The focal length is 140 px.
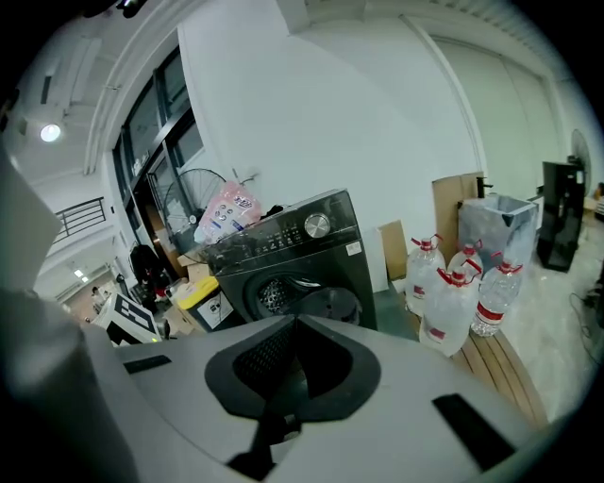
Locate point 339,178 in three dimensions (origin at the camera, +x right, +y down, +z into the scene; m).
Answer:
(0.283, -0.477, 0.961)

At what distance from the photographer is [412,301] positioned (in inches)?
30.84

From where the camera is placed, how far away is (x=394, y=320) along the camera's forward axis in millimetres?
752

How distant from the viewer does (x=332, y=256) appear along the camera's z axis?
1.300 feet

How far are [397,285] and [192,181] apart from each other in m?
2.618

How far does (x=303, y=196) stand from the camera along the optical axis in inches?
41.97

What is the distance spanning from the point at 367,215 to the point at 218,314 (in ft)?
4.506

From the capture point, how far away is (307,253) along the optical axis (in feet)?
1.327

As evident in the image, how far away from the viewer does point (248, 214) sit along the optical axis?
523 mm

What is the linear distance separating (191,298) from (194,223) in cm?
56.0

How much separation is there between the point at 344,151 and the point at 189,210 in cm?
205.5

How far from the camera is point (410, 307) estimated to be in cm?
82.0

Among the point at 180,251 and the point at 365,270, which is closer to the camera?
the point at 365,270

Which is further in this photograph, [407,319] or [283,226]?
[407,319]

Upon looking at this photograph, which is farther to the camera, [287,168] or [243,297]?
[287,168]

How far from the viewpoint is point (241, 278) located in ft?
1.655

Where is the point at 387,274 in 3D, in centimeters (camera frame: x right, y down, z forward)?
(71.0, 25.0, 104.3)
